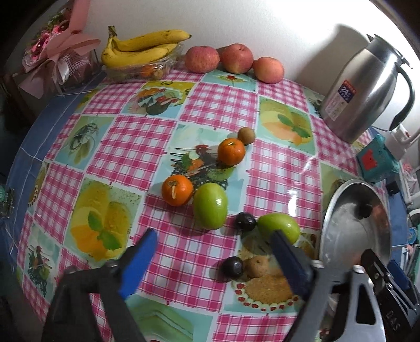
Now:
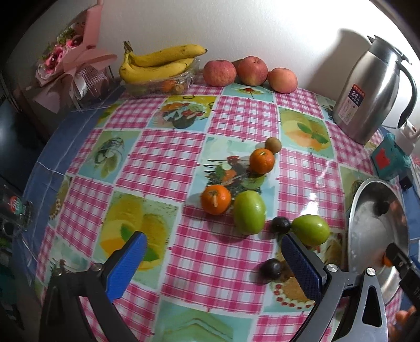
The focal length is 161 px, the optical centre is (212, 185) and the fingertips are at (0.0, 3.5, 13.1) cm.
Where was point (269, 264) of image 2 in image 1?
[230, 262]
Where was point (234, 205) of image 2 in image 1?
[193, 197]
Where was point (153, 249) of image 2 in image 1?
[116, 238]
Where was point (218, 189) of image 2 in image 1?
[179, 179]
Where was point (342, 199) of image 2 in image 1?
[320, 199]
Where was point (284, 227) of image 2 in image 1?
[248, 224]
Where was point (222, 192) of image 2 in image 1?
[183, 182]
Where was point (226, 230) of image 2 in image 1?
[186, 223]
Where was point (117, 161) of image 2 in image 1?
[90, 148]
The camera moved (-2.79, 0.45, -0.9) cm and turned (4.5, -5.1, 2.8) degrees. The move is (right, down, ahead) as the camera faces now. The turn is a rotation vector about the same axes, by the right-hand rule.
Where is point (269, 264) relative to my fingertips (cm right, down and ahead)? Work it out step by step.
Same point in image 1: (230, 262)
Lens distortion: too large to triangulate
Depth by eye ≈ 15.8 cm
Right of the camera ≈ 6.4 cm
Down from the camera ≈ 8.8 cm
From the fingertips = (right, down, depth) - fingertips = (6.4, 8.8, 15.8) - (0.0, 3.5, 13.1) = (6.4, 5.3, 2.7) cm
Would closing now pinch that exact spot? no
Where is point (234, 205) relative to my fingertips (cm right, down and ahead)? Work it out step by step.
Same point in image 1: (193, 197)
Lens distortion: small
Corrected for the turn = (193, 197) rotated by (-4.5, 5.1, -2.8) degrees = (208, 210)
Shift in x = 208 - 234 = -26 px
Pixels from centre = 208 - 212 = -4 px
Depth = (focal length × move right - pixels from centre × move ahead) / shift = (161 × (-2.79) - (-4) × (-0.9)) / (-26) = (-449.19 - 3.6) / (-26) = -452.79 / (-26) = 17.4 cm
Right of the camera = (x - centre x) × depth / focal length = (234 - 212) × 17.4 / 161 = 2.4 cm
Down from the camera = (y - centre y) × depth / focal length = (205 - 185) × 17.4 / 161 = 2.2 cm
From the fingertips = (right, down, depth) - fingertips = (2.4, 2.2, 17.4) - (0.0, 3.5, 13.1) = (2.4, -1.3, 4.3) cm
Would closing now pinch that exact spot? no
